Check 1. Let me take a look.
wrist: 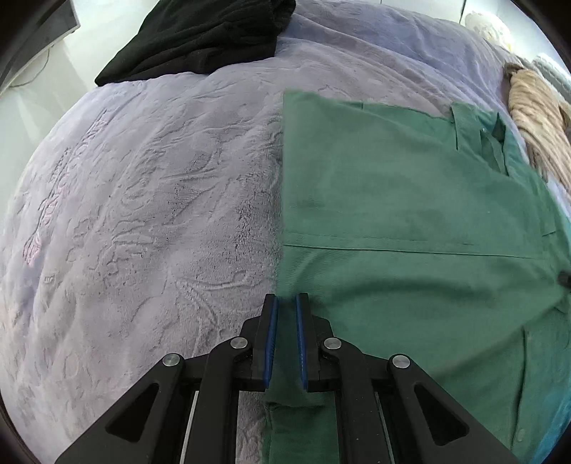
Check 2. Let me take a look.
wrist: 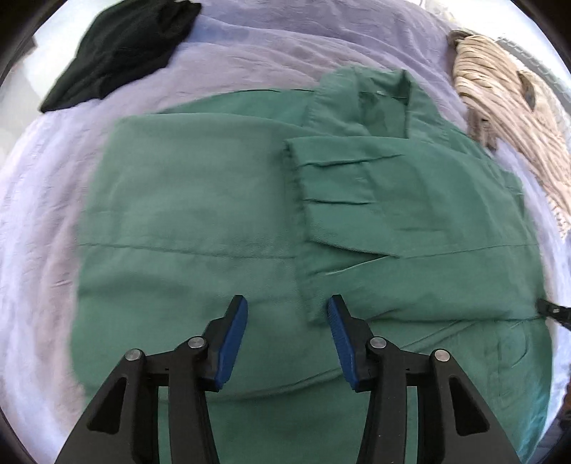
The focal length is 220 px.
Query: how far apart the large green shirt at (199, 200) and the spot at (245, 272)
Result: 5.1 cm.
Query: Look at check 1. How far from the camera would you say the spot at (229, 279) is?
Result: 12.1 cm.
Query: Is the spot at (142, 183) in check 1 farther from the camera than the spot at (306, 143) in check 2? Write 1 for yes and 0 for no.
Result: 1
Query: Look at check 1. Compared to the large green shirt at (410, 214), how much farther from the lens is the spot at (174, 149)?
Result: 4.0 cm.
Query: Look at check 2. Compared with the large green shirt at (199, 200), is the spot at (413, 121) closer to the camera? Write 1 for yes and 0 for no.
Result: 0
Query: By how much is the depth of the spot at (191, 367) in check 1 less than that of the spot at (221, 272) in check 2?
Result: 4.6 cm.
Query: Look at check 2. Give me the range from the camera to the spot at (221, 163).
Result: 13.4 cm.
